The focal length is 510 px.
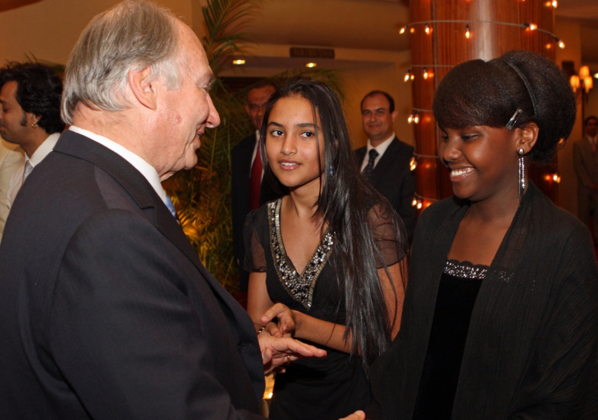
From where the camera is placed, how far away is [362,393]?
187 cm

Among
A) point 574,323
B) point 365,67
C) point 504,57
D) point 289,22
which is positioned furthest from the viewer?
point 365,67

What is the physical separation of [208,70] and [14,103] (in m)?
2.59

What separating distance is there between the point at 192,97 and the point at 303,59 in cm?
771

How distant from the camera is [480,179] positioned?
1.50 meters

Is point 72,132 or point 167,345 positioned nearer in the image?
point 167,345

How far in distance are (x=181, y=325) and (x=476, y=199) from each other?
102cm

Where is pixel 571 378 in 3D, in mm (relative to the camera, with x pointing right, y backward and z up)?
(669, -1259, -413)

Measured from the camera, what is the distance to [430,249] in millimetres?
1646

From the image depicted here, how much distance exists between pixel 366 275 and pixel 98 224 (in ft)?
3.77

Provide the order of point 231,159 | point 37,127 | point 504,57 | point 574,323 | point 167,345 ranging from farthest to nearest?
point 231,159 → point 37,127 → point 504,57 → point 574,323 → point 167,345

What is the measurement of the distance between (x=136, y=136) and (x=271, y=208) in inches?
44.0

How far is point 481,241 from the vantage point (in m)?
1.55

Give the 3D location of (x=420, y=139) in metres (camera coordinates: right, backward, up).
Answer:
(0.62, -2.60, 0.36)

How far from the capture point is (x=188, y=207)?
14.8ft

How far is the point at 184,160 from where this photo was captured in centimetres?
120

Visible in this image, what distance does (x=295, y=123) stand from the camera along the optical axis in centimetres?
197

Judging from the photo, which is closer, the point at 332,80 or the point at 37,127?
the point at 37,127

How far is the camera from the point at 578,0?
314 inches

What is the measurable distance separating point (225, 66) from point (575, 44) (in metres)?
6.55

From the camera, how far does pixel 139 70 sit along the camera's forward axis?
107 cm

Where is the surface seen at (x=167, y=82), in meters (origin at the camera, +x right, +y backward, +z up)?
(-0.29, -1.11, 0.28)

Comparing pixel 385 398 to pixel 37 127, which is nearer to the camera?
pixel 385 398
